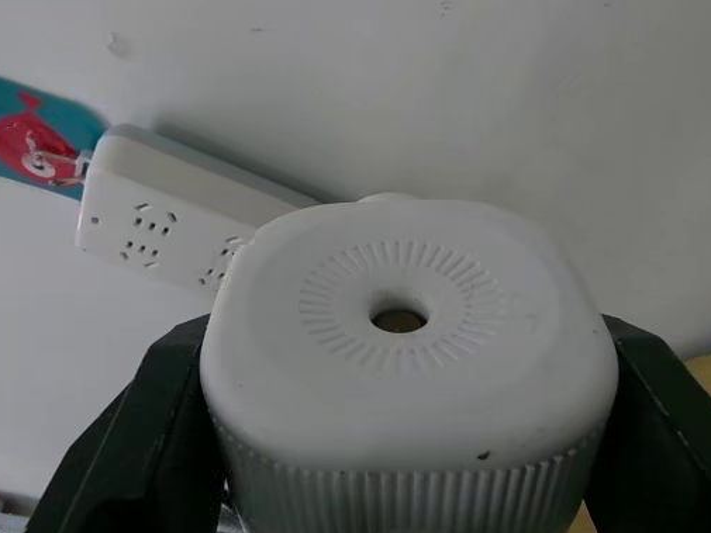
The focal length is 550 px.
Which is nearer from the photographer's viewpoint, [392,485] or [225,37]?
[392,485]

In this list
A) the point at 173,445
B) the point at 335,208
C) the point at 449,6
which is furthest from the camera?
the point at 449,6

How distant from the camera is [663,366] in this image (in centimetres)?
7.2

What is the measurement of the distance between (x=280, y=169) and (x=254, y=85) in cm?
4.8

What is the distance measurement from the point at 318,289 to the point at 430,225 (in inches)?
0.88

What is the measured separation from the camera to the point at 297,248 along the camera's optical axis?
3.35 inches

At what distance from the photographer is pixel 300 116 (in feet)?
0.74

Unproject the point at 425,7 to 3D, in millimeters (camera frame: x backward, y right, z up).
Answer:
(-185, 24, 87)

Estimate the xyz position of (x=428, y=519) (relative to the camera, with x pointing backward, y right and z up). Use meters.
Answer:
(-0.065, 0.009, -0.030)

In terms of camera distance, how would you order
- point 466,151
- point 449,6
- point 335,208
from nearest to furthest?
point 335,208 → point 449,6 → point 466,151

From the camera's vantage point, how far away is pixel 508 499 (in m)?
0.07

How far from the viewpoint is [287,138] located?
0.24 meters

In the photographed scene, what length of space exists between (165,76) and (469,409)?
19.7 centimetres

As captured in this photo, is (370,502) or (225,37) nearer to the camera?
(370,502)

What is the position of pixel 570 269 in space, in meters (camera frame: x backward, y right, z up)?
(-0.084, 0.033, 0.000)

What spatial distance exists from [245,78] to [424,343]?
0.17 m

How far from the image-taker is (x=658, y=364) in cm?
7.2

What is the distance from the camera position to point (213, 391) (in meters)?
0.07

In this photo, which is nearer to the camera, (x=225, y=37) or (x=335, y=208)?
(x=335, y=208)

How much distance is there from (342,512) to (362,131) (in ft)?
0.61

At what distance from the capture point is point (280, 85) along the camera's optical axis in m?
0.21

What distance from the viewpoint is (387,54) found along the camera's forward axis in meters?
0.20
